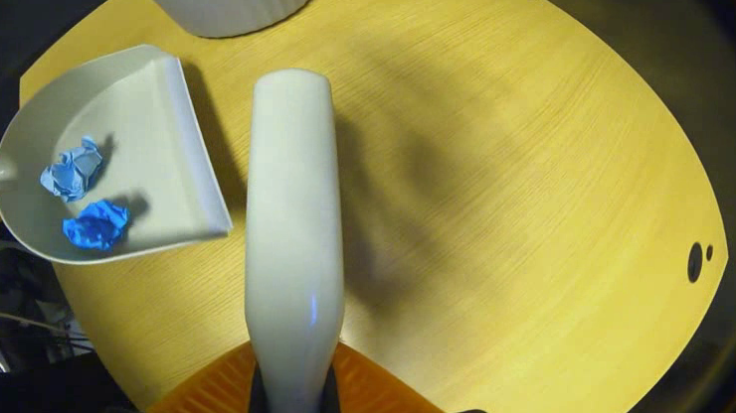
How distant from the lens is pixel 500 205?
0.225m

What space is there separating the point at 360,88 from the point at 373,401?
0.234 m

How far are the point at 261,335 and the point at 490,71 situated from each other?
278 millimetres

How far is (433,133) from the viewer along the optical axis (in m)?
0.233

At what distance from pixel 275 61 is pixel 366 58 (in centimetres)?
8.0

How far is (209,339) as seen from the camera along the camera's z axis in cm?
20.1

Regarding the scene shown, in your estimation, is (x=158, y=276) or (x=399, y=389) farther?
(x=158, y=276)

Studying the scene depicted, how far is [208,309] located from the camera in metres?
0.204

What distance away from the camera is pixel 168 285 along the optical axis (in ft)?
0.675

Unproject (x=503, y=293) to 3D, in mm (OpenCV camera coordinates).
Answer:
(105, 71, 217)

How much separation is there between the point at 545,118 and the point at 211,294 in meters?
0.317

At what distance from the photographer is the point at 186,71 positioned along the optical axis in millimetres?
237

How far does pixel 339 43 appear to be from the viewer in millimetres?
250

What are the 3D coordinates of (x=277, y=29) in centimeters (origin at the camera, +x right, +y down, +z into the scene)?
(-7.4, -19.2, 25.0)

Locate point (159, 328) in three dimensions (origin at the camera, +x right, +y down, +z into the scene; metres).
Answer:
(-0.163, 0.115, 0.201)

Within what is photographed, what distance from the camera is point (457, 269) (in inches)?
8.61

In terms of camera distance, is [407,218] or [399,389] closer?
[399,389]

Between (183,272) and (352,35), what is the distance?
0.897ft

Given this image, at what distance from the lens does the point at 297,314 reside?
0.097 meters

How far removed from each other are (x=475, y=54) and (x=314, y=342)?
11.17 inches
